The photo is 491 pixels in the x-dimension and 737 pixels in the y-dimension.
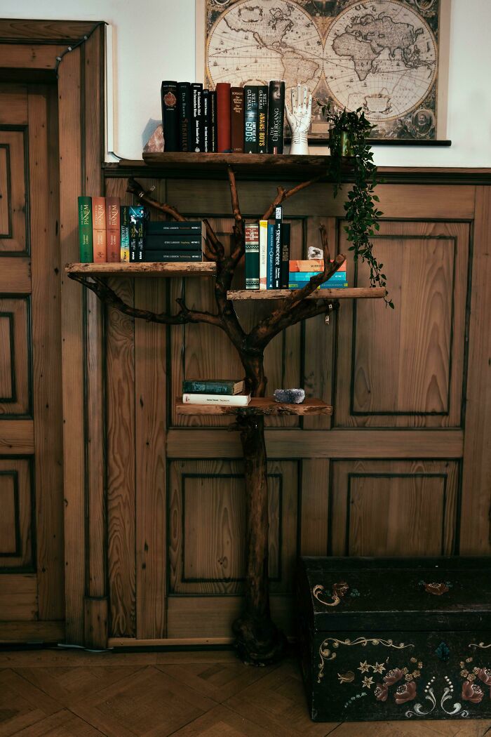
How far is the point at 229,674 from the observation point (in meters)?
2.14

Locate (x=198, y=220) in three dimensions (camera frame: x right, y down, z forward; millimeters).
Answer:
(-175, -558, 2145)

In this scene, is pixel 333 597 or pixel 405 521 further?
pixel 405 521

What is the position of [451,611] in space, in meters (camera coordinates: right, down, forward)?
(0.68, 0.80, 1.88)

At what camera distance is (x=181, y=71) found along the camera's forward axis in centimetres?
210

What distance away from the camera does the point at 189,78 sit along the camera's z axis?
211 cm

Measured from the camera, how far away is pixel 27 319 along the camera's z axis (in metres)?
2.31

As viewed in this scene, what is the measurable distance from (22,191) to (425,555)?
7.18ft

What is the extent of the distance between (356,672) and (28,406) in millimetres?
1581

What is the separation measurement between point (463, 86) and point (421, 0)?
353 millimetres

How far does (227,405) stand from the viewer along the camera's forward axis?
193cm

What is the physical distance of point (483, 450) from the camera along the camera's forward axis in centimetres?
230

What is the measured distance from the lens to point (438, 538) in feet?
7.65

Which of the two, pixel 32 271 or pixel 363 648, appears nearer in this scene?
pixel 363 648

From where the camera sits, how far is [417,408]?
2.28m

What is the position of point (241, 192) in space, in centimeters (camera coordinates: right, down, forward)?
(-1, -66, 216)

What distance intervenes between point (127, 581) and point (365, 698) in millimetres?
985

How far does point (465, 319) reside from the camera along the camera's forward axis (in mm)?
2252

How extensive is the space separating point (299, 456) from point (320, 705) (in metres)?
0.85

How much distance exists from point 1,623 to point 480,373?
2210 millimetres
